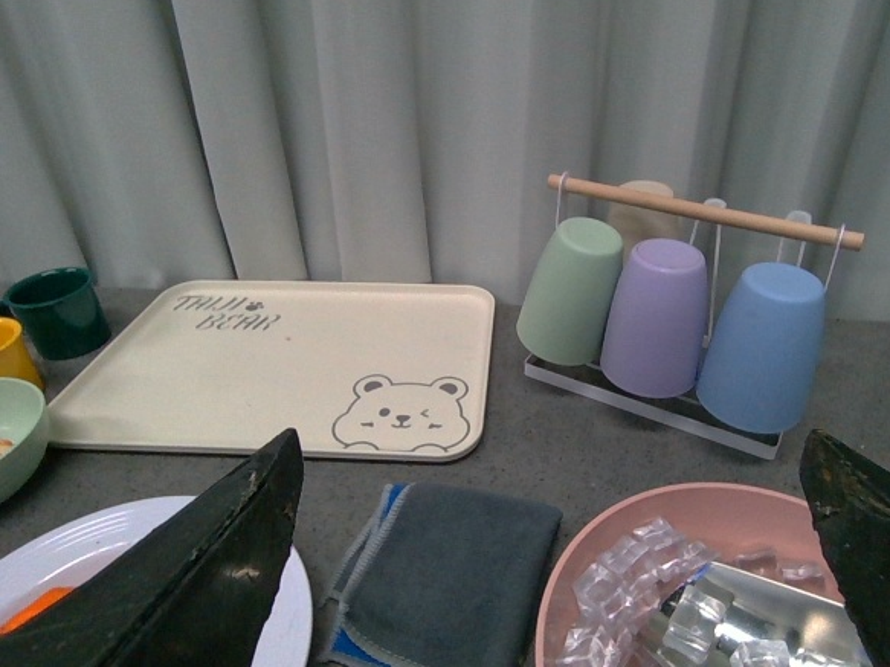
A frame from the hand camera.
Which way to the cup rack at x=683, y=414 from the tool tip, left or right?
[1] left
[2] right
[2]
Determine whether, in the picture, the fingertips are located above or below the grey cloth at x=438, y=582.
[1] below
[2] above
[2]
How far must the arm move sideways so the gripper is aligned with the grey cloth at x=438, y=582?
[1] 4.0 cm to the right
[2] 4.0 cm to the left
[2]
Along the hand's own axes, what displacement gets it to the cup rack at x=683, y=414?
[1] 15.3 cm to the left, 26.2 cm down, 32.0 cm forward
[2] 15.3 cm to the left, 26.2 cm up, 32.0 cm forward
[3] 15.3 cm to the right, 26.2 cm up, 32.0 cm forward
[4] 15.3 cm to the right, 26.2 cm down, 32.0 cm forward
[4]
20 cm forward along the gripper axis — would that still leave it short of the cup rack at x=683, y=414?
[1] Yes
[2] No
[1]
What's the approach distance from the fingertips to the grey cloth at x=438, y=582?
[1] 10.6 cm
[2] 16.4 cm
[2]
